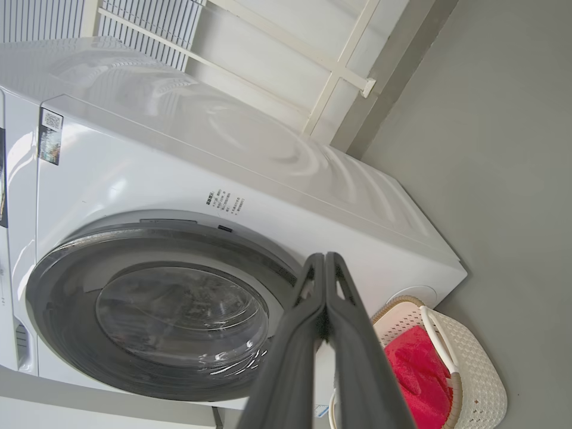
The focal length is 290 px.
- quick q: point column 65, row 230 under 90 centimetres from the cam?
= yes
- quick q: point column 561, row 90 under 110 centimetres from the cam?
= yes
- quick q: point column 332, row 84 under 180 centimetres from the cam?
= yes
- quick q: point column 195, row 159 under 17 centimetres from the cam?
= no
- quick q: point column 154, row 255 under 20 centimetres from the cam?
= no
